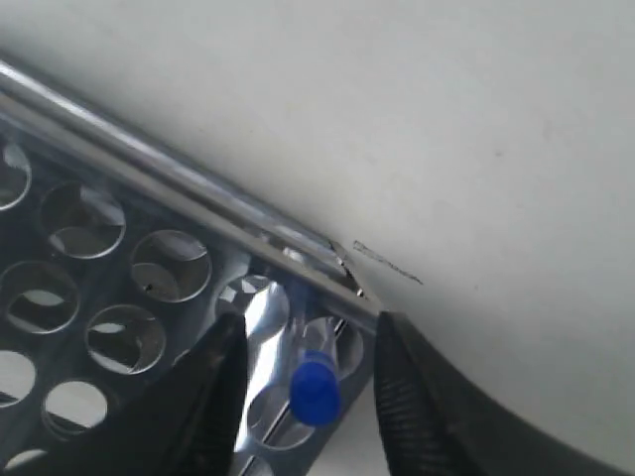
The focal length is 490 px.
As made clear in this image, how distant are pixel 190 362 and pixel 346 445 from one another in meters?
0.196

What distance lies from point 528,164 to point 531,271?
55 mm

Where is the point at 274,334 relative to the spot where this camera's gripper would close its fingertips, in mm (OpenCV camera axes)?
(-12, 3, 25)

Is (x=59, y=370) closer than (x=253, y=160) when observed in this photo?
Yes

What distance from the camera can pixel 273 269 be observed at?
0.142 metres

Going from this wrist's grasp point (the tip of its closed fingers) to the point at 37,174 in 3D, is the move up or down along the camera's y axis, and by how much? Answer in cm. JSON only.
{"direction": "up", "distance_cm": 4.3}

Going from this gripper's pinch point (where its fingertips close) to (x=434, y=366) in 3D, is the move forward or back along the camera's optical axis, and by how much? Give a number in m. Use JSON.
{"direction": "back", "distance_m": 0.030}

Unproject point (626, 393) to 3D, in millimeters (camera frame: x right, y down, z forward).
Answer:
(174, 99, 277)

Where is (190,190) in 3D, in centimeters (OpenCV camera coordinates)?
(-5.4, -1.1, 21.3)

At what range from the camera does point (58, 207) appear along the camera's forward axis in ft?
0.429

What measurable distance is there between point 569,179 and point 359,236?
10.9 cm

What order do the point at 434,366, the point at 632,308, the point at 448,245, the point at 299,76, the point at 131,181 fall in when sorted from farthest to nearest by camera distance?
the point at 632,308 > the point at 448,245 > the point at 299,76 > the point at 131,181 > the point at 434,366

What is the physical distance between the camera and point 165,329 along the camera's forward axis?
0.142 metres

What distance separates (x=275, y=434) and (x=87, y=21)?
0.175m

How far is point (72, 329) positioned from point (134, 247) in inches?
1.18

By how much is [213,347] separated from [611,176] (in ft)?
0.761

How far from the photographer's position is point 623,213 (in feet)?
0.831

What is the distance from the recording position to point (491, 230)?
0.804 feet

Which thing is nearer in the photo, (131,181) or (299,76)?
(131,181)

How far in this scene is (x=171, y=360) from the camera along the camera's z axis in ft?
0.472

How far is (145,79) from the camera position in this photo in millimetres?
210

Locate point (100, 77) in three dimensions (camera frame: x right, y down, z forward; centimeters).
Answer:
(-9.0, -5.9, 20.7)

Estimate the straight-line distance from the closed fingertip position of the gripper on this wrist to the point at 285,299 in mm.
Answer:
26

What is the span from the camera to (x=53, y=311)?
140mm

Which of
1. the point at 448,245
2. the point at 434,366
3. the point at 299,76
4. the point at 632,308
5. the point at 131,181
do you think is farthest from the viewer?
the point at 632,308

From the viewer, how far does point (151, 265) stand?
14.2cm

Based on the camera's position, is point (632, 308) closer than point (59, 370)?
No
